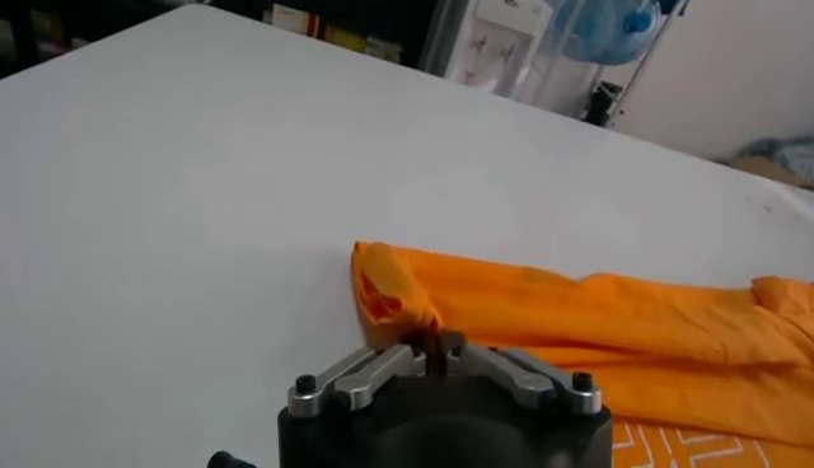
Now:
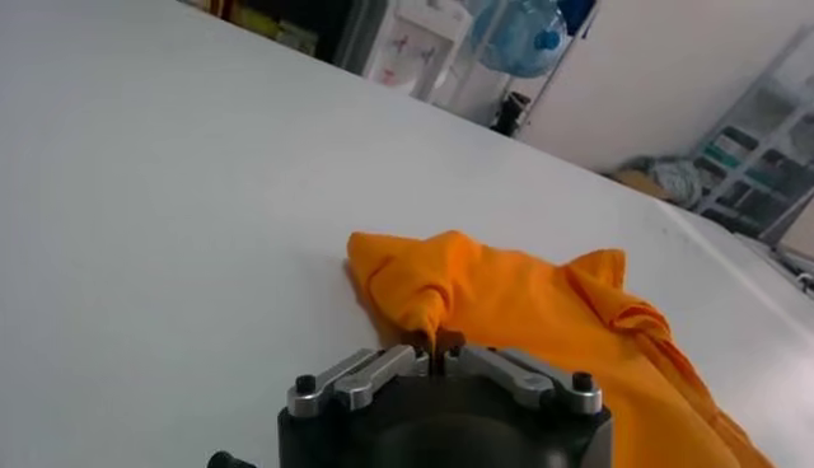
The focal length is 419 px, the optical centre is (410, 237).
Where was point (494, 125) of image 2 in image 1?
[583, 117]
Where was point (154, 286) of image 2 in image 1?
[256, 235]
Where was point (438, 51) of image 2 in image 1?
[518, 48]
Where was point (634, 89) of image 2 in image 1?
[750, 64]
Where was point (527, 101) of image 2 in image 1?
[618, 89]
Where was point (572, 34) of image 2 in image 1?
[668, 13]
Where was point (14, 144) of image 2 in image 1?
[165, 139]
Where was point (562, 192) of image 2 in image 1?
[639, 171]
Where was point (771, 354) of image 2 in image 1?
out of view
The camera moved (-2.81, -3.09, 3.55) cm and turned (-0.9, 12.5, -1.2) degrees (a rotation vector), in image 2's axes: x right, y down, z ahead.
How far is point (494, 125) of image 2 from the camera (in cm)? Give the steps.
Same point in image 1: (583, 117)
Lens distortion: small
With the camera's turn undone = (583, 117) rotated by (0.9, -12.5, 1.2) degrees = (486, 120)
Shift in x = 486 - 494 = -8 px, too small to triangulate
Estimated depth: about 205.1 cm
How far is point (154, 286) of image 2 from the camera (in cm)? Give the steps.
Same point in image 1: (256, 235)
Lens distortion: small
With the camera's turn undone = (256, 235) rotated by (0.9, -12.5, 1.2) degrees = (141, 223)
Shift in y = 223 - 286 = -63 px
Pixels from centre = 223 - 237 = -14 px
Depth = (focal length * move down - pixels from centre * move ahead) / shift = (419 * (-3.09) - (-14) * 3.55) / (-63) = (-1294.71 - (-49.7)) / (-63) = -1245.01 / (-63) = 19.8 cm
